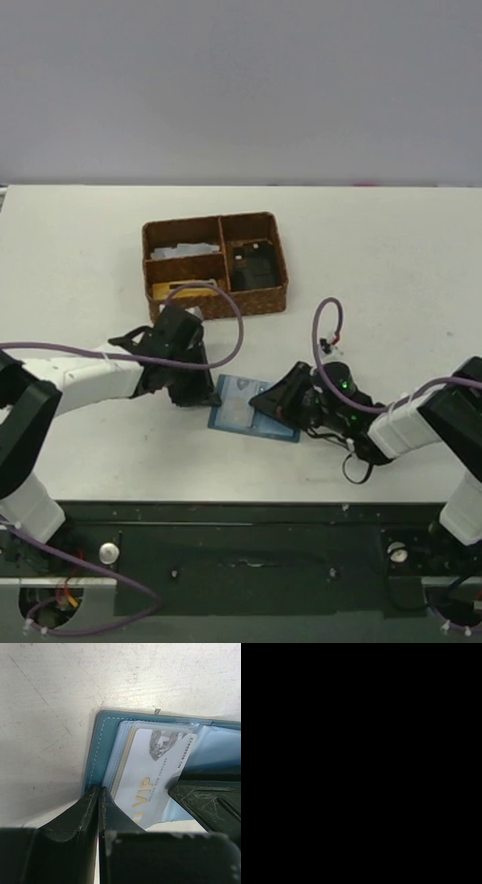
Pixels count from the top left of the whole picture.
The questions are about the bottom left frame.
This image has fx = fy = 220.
measured fingertip distance to the white credit card at (x=150, y=773) (metres)	0.039
